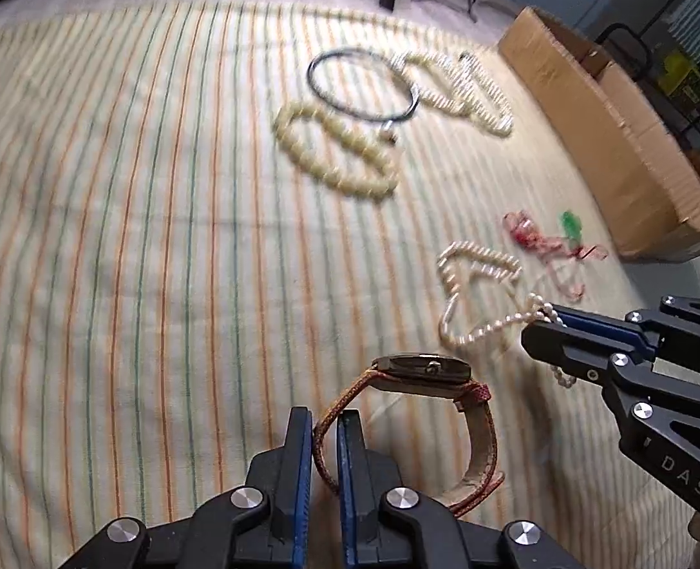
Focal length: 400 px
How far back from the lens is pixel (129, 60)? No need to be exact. Roughly 18 centimetres from the viewpoint.
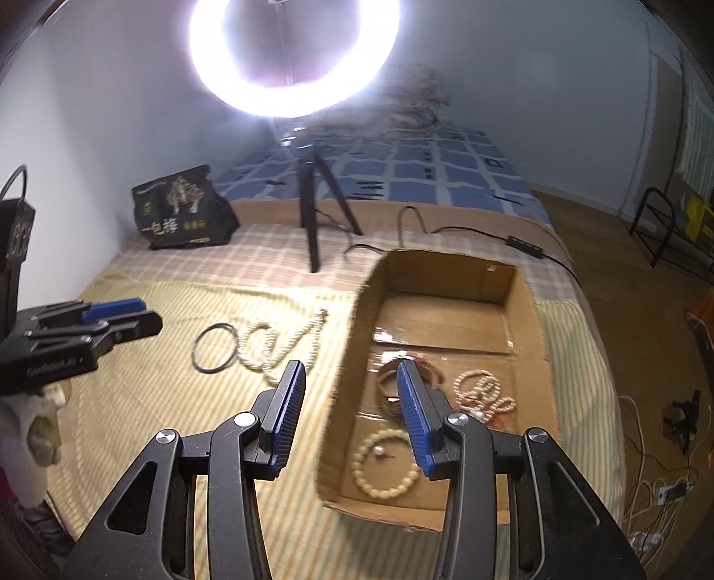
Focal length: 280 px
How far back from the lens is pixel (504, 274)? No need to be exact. Roughly 28 centimetres from the viewpoint.
